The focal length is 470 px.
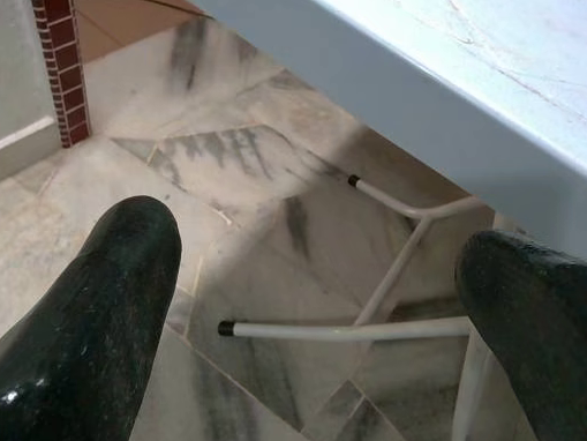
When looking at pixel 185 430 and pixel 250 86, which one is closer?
pixel 185 430

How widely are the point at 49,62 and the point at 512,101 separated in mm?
845

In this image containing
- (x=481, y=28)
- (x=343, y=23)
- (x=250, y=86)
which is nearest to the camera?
(x=343, y=23)

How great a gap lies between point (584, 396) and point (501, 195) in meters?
0.149

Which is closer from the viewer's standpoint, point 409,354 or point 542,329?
point 542,329

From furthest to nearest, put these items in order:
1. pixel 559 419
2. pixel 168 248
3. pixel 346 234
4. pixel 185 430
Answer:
pixel 346 234 > pixel 185 430 > pixel 168 248 > pixel 559 419

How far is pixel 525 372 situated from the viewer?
7.9cm

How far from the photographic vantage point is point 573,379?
6.7cm

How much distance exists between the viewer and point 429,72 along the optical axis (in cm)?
19.0

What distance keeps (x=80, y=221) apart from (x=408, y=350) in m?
0.682

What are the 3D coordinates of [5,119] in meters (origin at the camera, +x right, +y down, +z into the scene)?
(-0.518, -0.182, 0.835)

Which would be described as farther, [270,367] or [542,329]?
[270,367]

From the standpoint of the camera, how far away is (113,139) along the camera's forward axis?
1.008 metres

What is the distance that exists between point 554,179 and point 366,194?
0.919 m

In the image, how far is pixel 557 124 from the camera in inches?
7.44

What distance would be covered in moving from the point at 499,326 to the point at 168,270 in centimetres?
6.4

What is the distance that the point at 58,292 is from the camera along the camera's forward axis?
0.066 m

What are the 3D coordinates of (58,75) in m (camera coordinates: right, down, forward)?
(-0.425, -0.262, 0.838)

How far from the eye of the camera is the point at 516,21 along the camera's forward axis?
0.768 ft

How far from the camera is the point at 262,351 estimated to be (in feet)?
2.803

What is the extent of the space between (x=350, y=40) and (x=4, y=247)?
844 millimetres

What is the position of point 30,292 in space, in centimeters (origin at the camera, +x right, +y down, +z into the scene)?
(-45.3, 12.4, 80.7)

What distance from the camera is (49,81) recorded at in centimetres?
84.5
